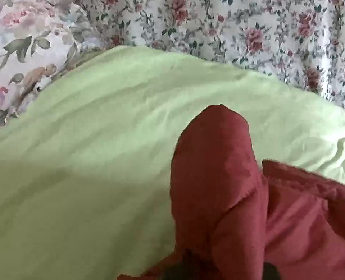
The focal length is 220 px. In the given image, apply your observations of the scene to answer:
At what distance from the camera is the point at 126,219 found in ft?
0.872

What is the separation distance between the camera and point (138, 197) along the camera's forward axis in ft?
0.953

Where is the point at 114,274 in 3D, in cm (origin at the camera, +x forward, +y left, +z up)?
(21.3, 7.3, -14.4)

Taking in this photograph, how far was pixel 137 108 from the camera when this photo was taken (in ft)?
1.264

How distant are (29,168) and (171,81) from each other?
0.966ft

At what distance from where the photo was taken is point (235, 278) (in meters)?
0.073

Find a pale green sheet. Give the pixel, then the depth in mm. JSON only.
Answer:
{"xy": [54, 177], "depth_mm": 284}

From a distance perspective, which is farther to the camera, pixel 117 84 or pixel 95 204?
pixel 117 84

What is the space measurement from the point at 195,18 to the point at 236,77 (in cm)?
16.3

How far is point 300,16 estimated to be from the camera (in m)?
0.381

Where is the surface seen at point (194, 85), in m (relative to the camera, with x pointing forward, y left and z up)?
(0.419, -0.038, 0.104)

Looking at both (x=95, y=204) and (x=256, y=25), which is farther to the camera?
(x=256, y=25)

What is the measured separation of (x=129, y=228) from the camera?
258mm

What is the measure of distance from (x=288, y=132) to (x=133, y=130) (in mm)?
287

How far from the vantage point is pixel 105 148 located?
12.88 inches

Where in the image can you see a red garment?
(343, 231)

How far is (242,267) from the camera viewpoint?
0.074 meters

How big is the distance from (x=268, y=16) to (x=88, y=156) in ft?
1.447

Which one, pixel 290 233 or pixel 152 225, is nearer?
pixel 290 233
